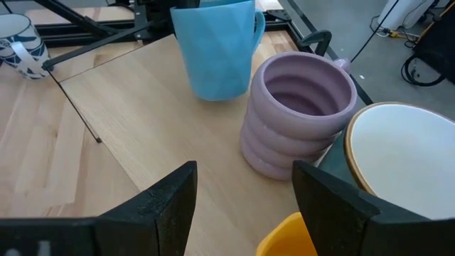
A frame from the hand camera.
[request] If the lavender mug seen at 302,99 were nudged slightly leftward in the image, would it get farther sideways from the blue mug seen at 206,40?
[reply] no
[request] On a slide of this picture viewed from its printed side, which way from the blue mug seen at 206,40 is the lavender mug seen at 302,99, right or left?
[reply] right
[request] In image coordinates where y increases downward, which object has the smaller y value: the blue mug seen at 206,40 or the lavender mug seen at 302,99?
[reply] the blue mug
